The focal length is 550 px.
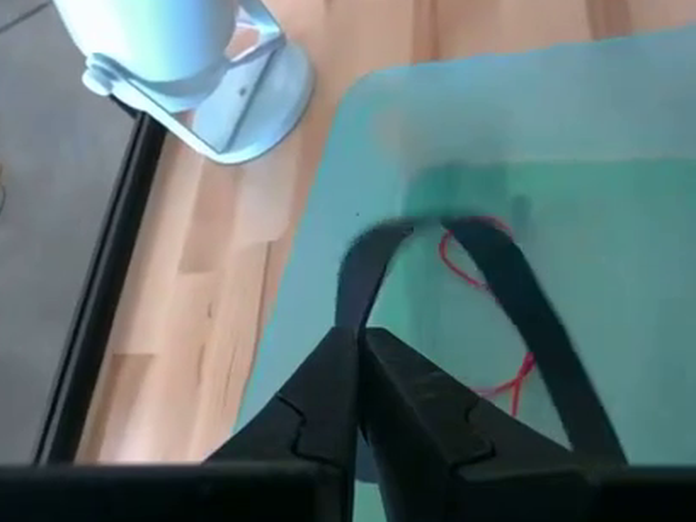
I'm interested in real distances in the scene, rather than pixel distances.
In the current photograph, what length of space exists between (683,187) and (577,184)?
4.1 centimetres

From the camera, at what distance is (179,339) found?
1.114 feet

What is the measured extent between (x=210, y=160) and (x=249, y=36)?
0.323 ft

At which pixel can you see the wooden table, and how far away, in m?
[222, 286], 0.342 m

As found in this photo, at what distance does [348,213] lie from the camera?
268 millimetres

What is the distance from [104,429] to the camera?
0.337m

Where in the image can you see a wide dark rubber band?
[509, 308]

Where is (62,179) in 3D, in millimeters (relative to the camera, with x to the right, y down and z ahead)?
(-1152, -329, 2131)

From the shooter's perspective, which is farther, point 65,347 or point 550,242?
point 65,347

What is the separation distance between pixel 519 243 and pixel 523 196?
2.5 cm

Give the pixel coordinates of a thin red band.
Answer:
(443,249)

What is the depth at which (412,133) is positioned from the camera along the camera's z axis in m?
0.284

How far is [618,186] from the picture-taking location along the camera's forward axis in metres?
0.251

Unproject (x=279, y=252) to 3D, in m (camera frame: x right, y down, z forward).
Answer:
(-0.042, -0.005, 0.331)

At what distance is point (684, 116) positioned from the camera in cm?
22.8

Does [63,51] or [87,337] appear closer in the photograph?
[87,337]

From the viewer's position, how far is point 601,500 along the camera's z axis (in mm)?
36

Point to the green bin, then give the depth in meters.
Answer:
[645, 133], 0.241 meters

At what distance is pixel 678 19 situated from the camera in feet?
0.891

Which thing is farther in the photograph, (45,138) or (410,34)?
(45,138)
